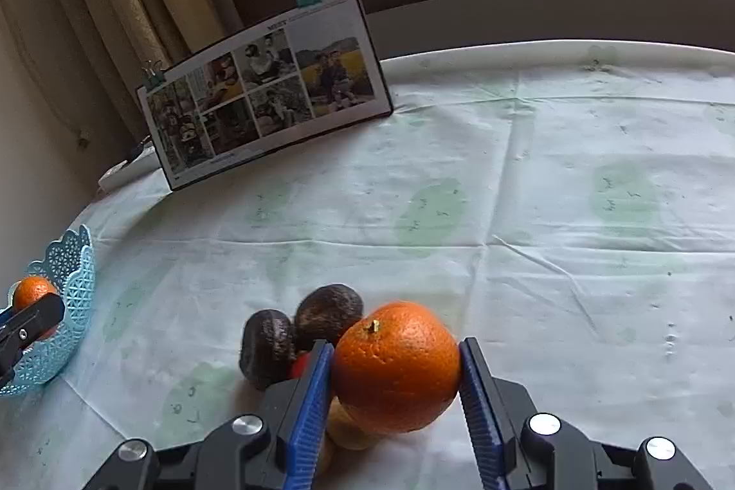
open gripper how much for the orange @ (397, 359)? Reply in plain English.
I'd say 37 mm.
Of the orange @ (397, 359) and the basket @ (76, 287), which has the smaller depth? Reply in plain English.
The orange is closer.
